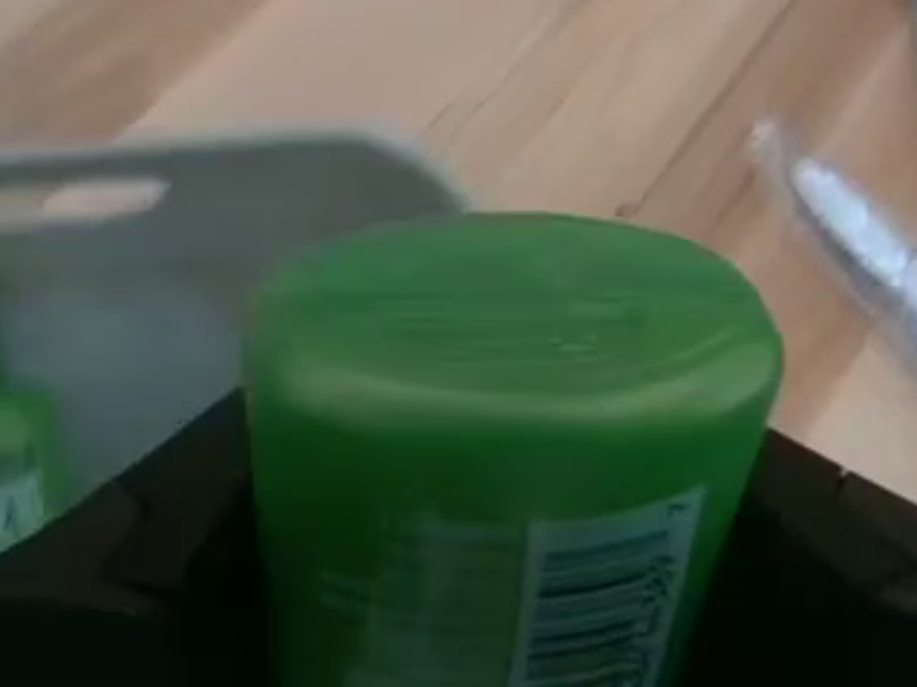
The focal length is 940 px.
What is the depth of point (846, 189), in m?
0.256
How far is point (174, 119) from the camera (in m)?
0.198
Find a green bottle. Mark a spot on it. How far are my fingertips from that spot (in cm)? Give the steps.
Where the fingertips would meet: at (458, 378), depth: about 11.0 cm
Green bottle: at (508, 463), depth: about 6.1 cm
Forward = object depth - fingertip depth = 6.1 - 11.0 = -4.9 cm
Right of the fingertips: about -0.1 cm
Down from the fingertips: about -0.3 cm
Total distance = sqrt(forward^2 + right^2 + down^2) = sqrt((-4.9)^2 + (-0.1)^2 + (-0.3)^2) = 4.9 cm
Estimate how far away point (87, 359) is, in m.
0.181
